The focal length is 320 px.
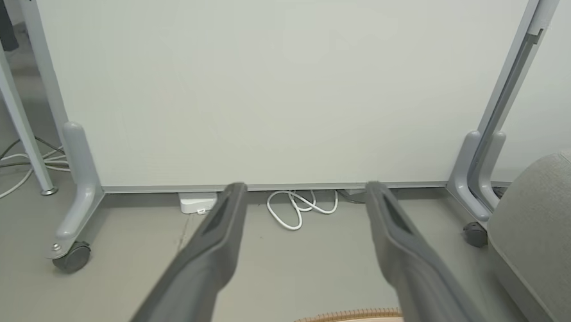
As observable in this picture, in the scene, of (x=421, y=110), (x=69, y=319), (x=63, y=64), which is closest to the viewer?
(x=69, y=319)

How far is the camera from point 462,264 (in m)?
0.689

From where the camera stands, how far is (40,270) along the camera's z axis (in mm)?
646

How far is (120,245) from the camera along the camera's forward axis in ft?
2.318

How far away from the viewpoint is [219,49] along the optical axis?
62.2 centimetres

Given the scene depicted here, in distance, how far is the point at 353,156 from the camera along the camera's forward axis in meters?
0.778

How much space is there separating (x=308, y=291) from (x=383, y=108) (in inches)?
17.32

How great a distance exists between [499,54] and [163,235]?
880 mm

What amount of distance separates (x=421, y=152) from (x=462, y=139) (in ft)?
0.384

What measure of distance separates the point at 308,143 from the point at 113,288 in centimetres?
49.9

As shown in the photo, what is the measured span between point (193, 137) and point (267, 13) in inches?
12.06

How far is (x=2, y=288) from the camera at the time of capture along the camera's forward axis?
1.989 ft

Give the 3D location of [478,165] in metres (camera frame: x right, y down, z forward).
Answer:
(0.548, 0.013, 0.828)

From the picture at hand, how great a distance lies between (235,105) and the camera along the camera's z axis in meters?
0.683

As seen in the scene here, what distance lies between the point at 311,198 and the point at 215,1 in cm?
53.3

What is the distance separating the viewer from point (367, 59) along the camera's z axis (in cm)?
65.3

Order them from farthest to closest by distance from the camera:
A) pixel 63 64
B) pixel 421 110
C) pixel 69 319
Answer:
pixel 421 110
pixel 63 64
pixel 69 319

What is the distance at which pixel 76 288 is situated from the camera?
0.612 meters

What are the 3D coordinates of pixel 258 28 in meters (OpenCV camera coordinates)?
(-0.049, -0.252, 0.607)

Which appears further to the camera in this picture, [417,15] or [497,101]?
[497,101]

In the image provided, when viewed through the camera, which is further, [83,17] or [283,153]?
[283,153]

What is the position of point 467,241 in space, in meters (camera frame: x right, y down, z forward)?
(0.470, 0.208, 0.751)

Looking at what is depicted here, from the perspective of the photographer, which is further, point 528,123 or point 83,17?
point 528,123
